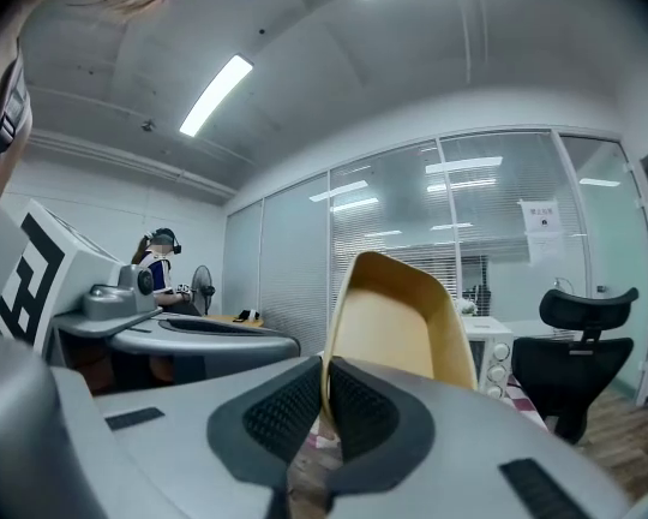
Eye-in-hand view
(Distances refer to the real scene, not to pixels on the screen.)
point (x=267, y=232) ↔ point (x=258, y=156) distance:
4.9 feet
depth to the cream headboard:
cream headboard not visible
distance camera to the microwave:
1.1 feet
